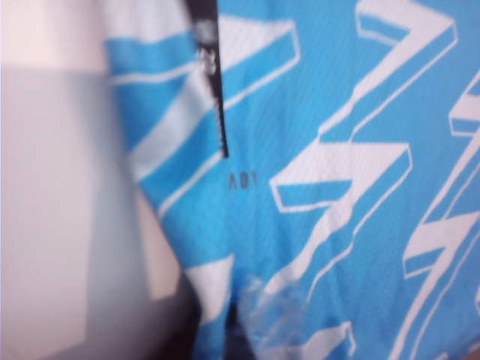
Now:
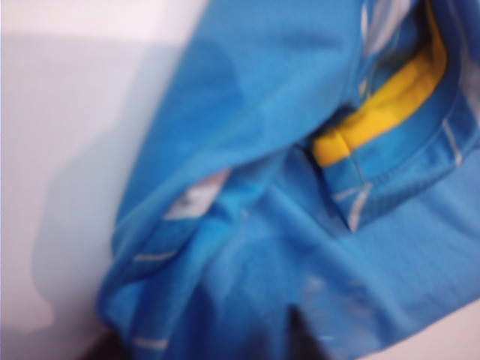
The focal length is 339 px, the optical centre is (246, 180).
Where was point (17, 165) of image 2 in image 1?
out of view
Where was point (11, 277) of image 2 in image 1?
out of view
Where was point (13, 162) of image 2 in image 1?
out of view
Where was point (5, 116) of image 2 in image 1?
out of view
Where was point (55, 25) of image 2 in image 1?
out of view
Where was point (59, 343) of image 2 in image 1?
out of view
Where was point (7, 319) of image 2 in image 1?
out of view
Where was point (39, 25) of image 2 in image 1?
out of view
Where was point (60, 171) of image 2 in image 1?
out of view
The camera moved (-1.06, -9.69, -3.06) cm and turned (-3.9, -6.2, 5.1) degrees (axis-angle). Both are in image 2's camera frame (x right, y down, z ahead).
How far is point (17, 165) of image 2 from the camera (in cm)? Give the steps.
In image 1: out of view, so can't triangulate
Estimated depth ~ 9.6 cm
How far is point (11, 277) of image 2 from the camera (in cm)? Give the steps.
In image 1: out of view, so can't triangulate
Estimated depth ~ 9.6 cm
